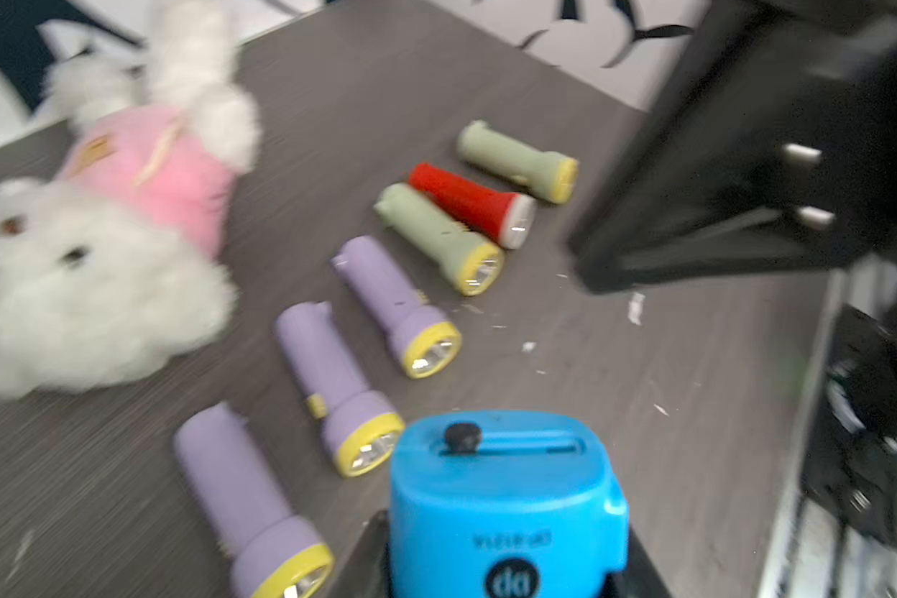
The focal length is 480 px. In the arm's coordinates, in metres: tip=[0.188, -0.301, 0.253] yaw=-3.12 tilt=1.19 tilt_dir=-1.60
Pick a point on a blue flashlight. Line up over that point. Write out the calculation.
Blue flashlight: pixel (507, 522)
Where the gripper would land: (488, 538)
Gap right in the picture ≈ -0.002 m
Gap up in the picture ≈ -0.006 m (as if seen from straight overhead; perspective puts the point's pixel above the landing spot)
Picture right, in the arm's axes = (cos(yaw), sin(yaw)) = (cos(-3.12), sin(-3.12)) = (-1.000, -0.022)
Picture up, in the arm's axes = (-sin(yaw), cos(yaw)) = (0.022, -1.000)
Move = gap right × picture right + gap up × picture up = -0.002 × (-1.000, -0.022) + (-0.006) × (0.022, -1.000) = (0.002, 0.006) m
Goal = tip + move = (0.188, -0.301) + (0.002, 0.006) = (0.190, -0.295) m
Distance to move = √(0.002² + 0.006²) = 0.006 m
Lined up to begin with (within 0.02 m)? 0.006 < 0.02, so yes
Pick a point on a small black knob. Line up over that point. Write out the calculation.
Small black knob: pixel (461, 436)
Where the gripper would land: (488, 538)
Gap right in the picture ≈ -0.008 m
Gap up in the picture ≈ 0.007 m
Picture right, in the arm's axes = (cos(yaw), sin(yaw)) = (cos(-3.12), sin(-3.12)) = (-1.000, -0.022)
Picture up, in the arm's axes = (-sin(yaw), cos(yaw)) = (0.022, -1.000)
Move = gap right × picture right + gap up × picture up = -0.008 × (-1.000, -0.022) + 0.007 × (0.022, -1.000) = (0.008, -0.007) m
Goal = tip + move = (0.188, -0.301) + (0.008, -0.007) = (0.196, -0.308) m
Distance to move = √(0.008² + (-0.007)²) = 0.011 m
Lined up to begin with (within 0.02 m)? 0.011 < 0.02, so yes
